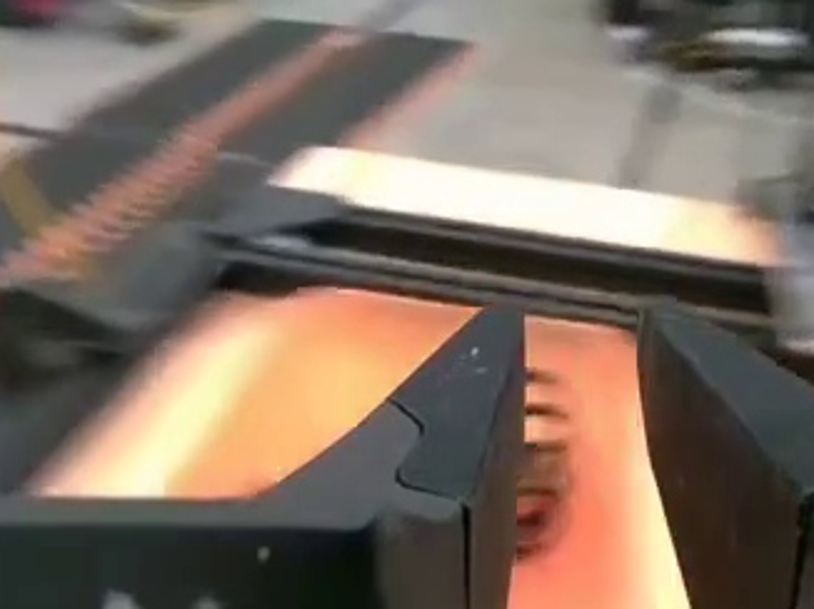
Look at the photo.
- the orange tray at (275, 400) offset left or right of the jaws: left 0.089 meters
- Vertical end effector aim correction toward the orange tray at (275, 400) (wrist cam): down
